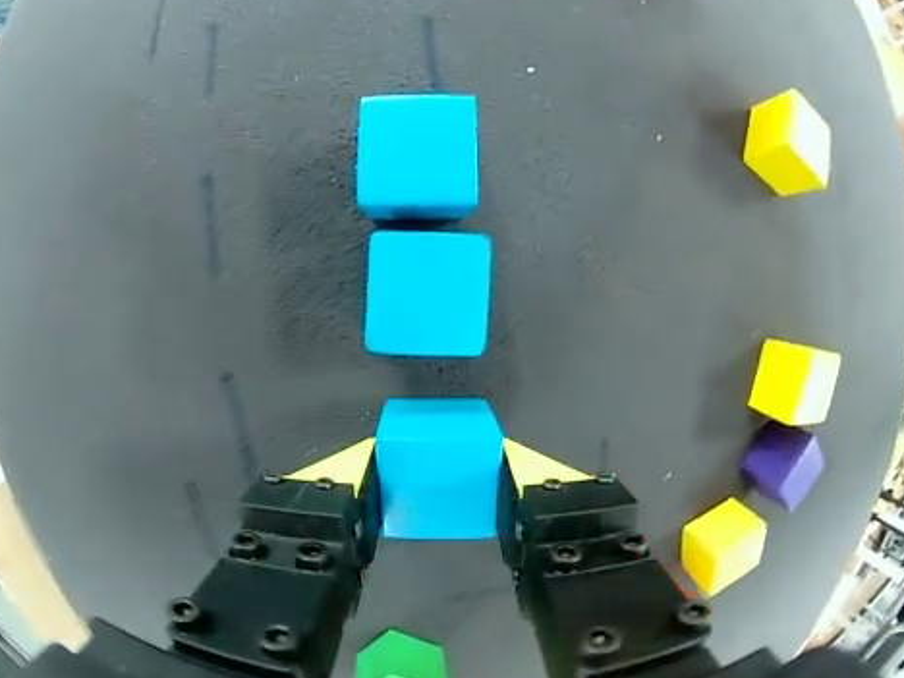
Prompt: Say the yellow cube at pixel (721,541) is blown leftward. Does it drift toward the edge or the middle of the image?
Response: The middle

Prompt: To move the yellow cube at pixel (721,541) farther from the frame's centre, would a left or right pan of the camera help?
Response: Left

